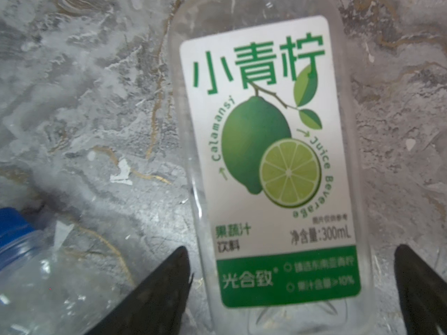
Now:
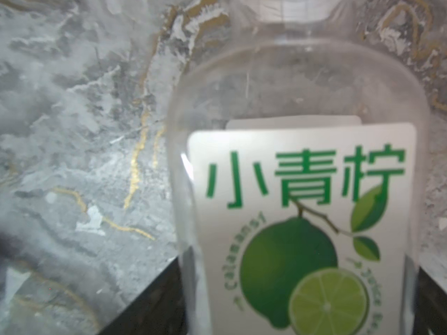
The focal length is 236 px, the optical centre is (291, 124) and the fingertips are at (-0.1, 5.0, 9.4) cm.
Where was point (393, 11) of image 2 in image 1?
out of view
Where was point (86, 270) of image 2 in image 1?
[117, 217]
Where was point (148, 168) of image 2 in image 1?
[164, 122]
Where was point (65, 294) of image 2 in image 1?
[101, 242]
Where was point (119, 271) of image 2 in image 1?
[143, 216]
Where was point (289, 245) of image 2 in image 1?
[253, 120]
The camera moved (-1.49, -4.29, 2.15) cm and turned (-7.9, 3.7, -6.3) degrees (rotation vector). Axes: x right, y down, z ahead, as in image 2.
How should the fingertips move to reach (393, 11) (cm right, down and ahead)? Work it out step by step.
Match in image 1: out of view, so can't triangulate
Estimated depth ≈ 8.8 cm
Right of the camera ≈ 3.9 cm
Down from the camera ≈ -4.0 cm
From the fingertips = (right, down, depth) - fingertips = (3.9, -4.0, 8.8) - (-0.1, 5.0, 9.4) = (4.0, -9.0, -0.6) cm
Between the fingers? no
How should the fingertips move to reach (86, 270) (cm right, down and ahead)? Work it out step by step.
Match in image 1: (117, 217)
Lens distortion: small
Corrected for the turn = (117, 217) rotated by (7.9, -3.7, 6.3) degrees = (92, 165)
Disparity in y = 165 - 270 = -105 px
Pixels from centre = 165 - 124 = 41 px
Depth = (focal length × move down - pixels from centre × move ahead) / disparity = (236 × (-4.29) - 41 × 2.15) / (-105) = (-1012.44 - 88.15) / (-105) = -1100.59 / (-105) = 10.5 cm
Right of the camera ≈ -9.2 cm
Down from the camera ≈ 6.1 cm
From the fingertips = (right, down, depth) - fingertips = (-9.2, 6.1, 10.5) - (-0.1, 5.0, 9.4) = (-9.1, 1.1, 1.1) cm
Between the fingers? no
